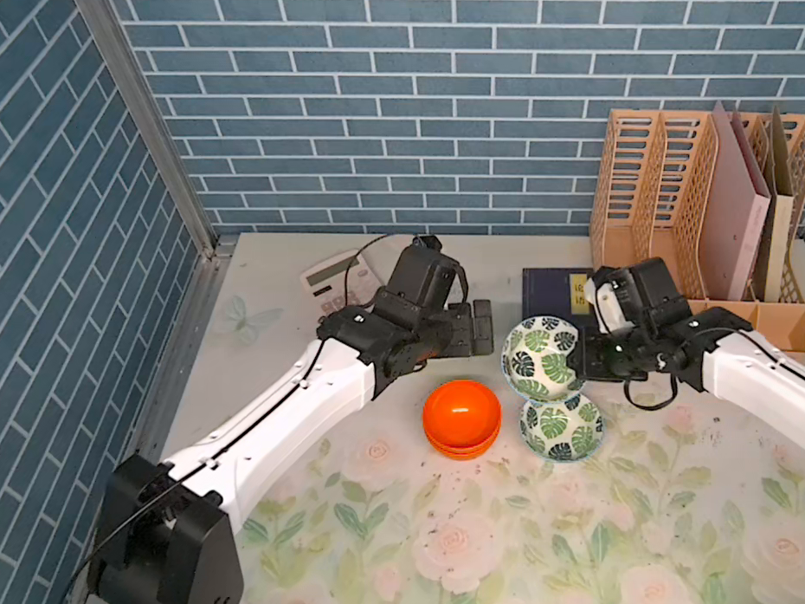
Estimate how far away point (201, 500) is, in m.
0.44
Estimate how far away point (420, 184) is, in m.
1.17
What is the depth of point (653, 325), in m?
0.69
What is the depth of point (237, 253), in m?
1.22
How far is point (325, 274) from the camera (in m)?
1.13
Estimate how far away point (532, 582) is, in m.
0.84
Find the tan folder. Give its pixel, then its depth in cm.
(778, 248), 94.8 cm
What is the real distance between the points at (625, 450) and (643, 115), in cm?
54.3
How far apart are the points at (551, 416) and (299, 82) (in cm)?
65.6
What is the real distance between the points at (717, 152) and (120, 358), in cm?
98.4
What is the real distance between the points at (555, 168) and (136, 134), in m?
0.70
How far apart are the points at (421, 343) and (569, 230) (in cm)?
68.4
